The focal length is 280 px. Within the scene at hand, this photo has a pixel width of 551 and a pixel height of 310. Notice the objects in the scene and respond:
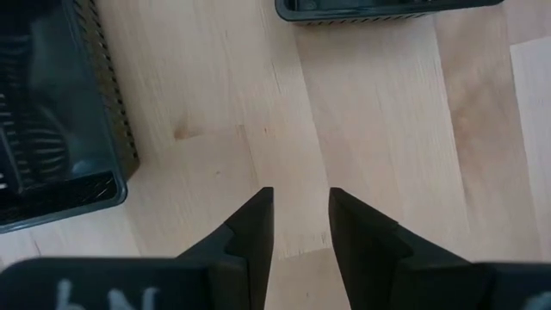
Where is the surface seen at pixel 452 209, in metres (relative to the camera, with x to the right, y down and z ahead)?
(0.123, 0.038, 0.192)

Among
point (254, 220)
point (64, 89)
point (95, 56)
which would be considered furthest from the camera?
point (64, 89)

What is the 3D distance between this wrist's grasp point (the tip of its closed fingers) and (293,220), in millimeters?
84

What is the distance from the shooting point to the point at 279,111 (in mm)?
184

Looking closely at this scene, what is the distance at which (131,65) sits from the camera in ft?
0.592

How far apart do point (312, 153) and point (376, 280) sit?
12.4 cm

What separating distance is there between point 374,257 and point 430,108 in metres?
0.154

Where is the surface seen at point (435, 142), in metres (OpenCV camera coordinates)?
(0.109, -0.009, 0.188)

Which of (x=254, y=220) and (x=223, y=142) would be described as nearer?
(x=254, y=220)

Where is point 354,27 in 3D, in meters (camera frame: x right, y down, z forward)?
(0.052, -0.083, 0.181)

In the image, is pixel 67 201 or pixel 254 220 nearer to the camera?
pixel 254 220

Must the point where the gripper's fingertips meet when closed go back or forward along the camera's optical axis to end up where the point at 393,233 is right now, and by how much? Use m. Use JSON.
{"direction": "back", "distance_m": 0.041}

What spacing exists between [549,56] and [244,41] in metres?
0.205

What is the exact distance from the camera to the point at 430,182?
19.0 cm

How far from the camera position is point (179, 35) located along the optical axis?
0.590 feet

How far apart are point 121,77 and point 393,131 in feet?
0.601

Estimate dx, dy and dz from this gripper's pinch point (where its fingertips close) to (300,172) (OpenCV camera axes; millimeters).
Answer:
(6, -7, 78)

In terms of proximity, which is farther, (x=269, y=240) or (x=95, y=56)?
(x=95, y=56)

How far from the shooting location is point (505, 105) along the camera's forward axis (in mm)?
187

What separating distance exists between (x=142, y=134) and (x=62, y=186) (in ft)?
0.204

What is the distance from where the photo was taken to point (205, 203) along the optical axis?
187mm

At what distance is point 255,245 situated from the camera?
6.6cm

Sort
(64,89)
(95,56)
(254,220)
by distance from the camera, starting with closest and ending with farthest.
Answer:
(254,220) < (95,56) < (64,89)

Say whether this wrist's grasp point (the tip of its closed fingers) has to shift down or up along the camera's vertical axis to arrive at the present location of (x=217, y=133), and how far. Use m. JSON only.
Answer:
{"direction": "up", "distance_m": 0.033}

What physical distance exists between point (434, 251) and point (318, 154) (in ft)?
0.422

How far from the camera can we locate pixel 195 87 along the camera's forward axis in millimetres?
182

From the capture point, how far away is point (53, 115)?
0.181m
